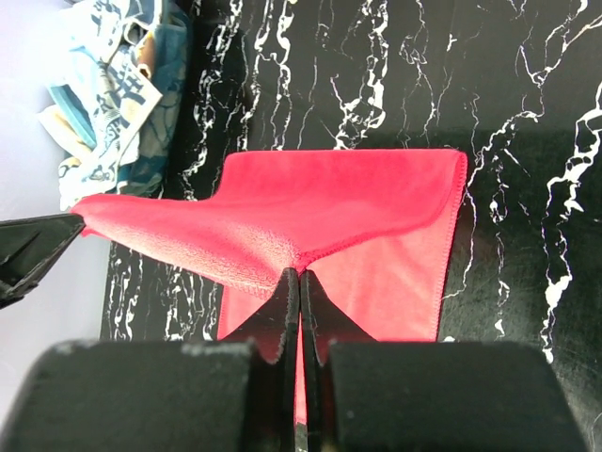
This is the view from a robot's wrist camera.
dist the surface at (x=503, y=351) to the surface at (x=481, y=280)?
About 32.7 cm.
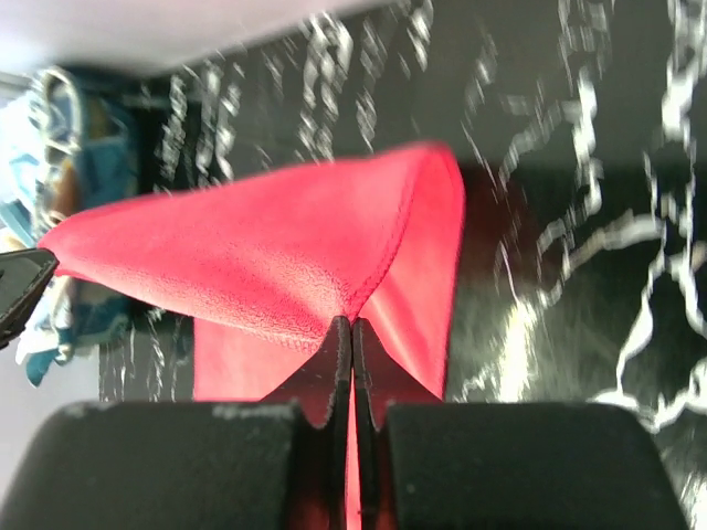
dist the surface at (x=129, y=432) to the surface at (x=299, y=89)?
About 32.6 cm.
